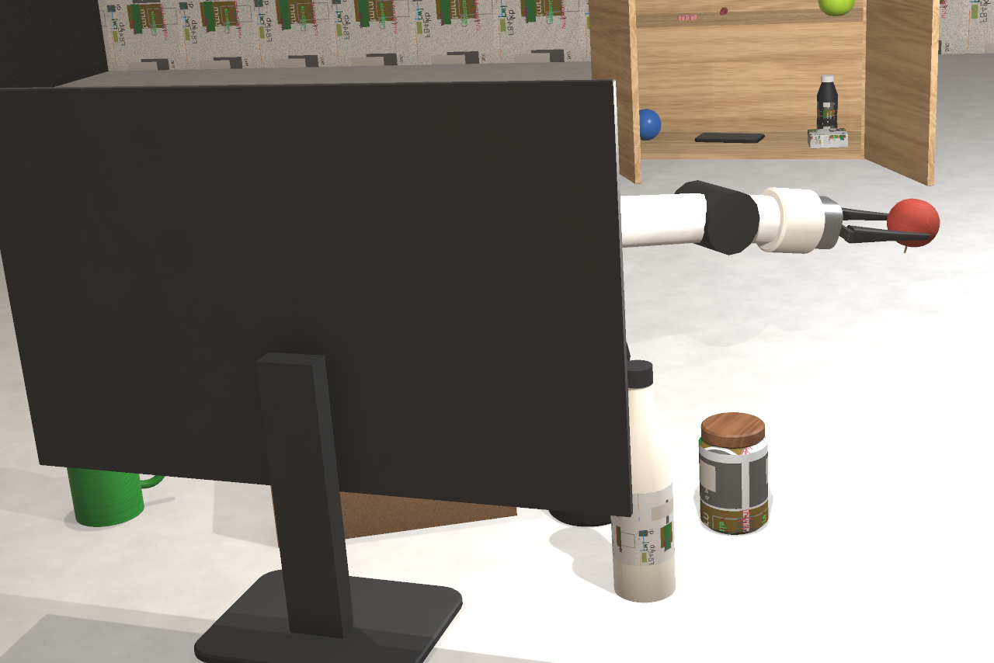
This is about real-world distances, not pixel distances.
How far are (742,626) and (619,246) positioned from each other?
15.91 inches

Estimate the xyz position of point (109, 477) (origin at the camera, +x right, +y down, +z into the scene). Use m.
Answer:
(-0.431, 0.163, 1.602)

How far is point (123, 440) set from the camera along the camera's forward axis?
1372 millimetres

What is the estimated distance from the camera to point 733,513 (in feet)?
4.862

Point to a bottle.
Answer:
(652, 502)

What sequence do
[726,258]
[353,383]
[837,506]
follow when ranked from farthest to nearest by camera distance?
1. [726,258]
2. [837,506]
3. [353,383]

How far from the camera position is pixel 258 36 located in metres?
5.136

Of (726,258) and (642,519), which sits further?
(726,258)

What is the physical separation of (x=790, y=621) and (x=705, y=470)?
210 mm

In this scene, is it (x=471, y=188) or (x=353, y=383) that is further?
(x=353, y=383)

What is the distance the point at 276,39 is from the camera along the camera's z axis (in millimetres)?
5116

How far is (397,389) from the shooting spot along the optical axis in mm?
1255

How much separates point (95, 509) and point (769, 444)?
2.571 feet

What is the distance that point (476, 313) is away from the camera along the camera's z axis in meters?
1.206

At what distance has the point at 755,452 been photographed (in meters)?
1.465

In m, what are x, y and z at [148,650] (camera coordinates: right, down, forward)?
(-0.328, 0.300, 1.353)

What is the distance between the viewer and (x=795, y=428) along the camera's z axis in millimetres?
1751

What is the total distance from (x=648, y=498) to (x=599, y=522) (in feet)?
0.648

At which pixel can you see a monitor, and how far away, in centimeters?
(325, 314), 125.4 centimeters
